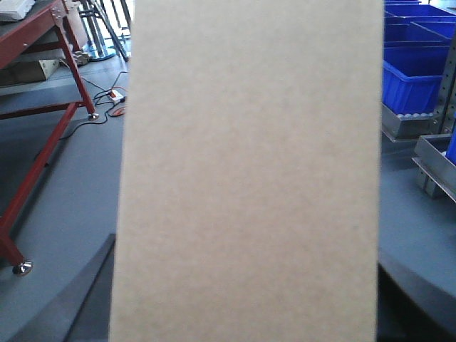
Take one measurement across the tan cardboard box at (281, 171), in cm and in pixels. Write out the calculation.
Physical size ≈ 5.2 cm
Opposite edges: (121, 168), (379, 174)
Size in pixels = √((379 - 121)² + (174 - 168)²) = 258 px
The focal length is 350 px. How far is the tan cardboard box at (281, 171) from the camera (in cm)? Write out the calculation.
Distance = focal length × physical size / size in pixels = 350 × 5.2 / 258 = 7.1 cm
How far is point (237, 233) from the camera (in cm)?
7.0
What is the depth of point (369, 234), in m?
0.070
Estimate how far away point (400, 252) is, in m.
1.181
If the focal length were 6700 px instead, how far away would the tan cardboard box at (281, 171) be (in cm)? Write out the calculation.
Distance = focal length × physical size / size in pixels = 6700 × 5.2 / 258 = 135.0 cm
